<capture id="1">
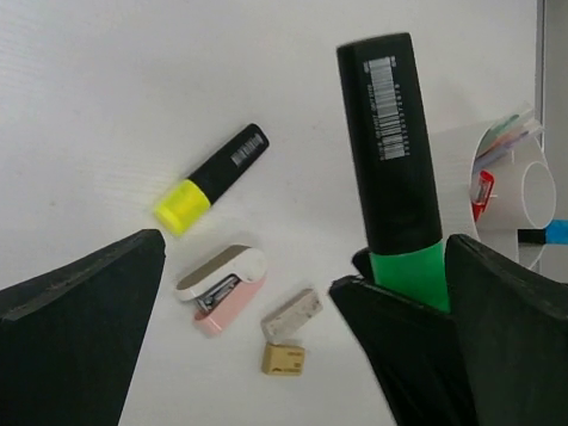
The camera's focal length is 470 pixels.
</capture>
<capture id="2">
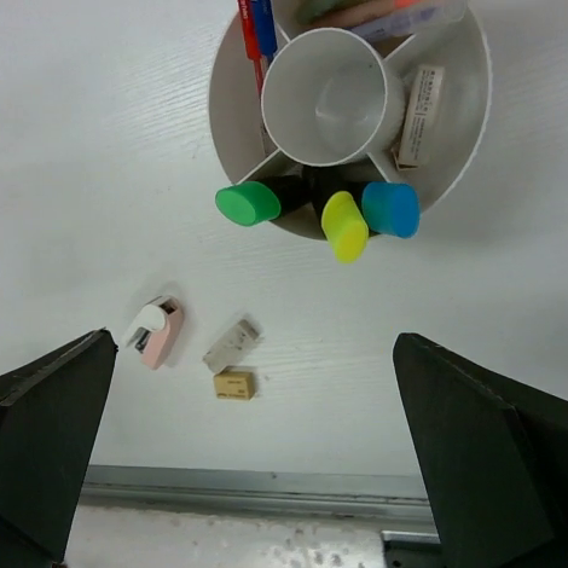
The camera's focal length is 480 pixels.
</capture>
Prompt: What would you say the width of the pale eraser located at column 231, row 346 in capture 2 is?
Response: I'd estimate 25 millimetres.

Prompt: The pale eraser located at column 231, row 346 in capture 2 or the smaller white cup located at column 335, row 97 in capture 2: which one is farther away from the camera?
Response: That's the pale eraser.

